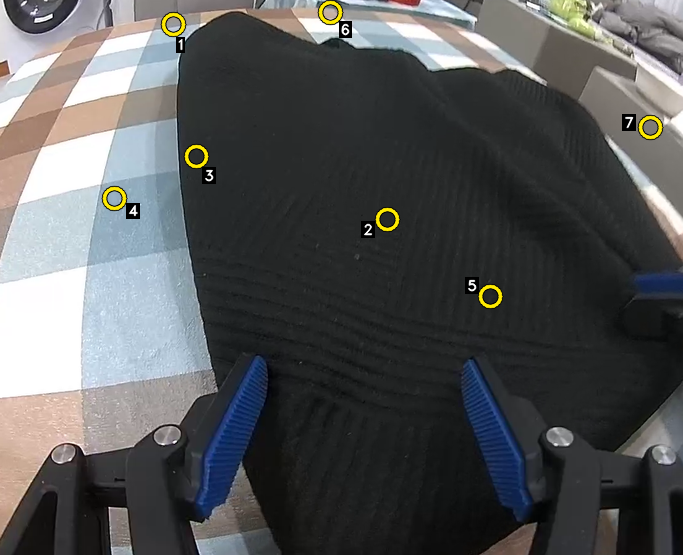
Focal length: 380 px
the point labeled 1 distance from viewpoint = 38.9cm
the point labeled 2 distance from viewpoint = 17.6cm
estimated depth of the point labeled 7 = 33.3cm
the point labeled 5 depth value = 15.8cm
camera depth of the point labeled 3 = 17.9cm
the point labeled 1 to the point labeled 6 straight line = 23.3cm
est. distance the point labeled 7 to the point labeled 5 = 41.8cm
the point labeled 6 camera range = 46.9cm
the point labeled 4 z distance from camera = 19.2cm
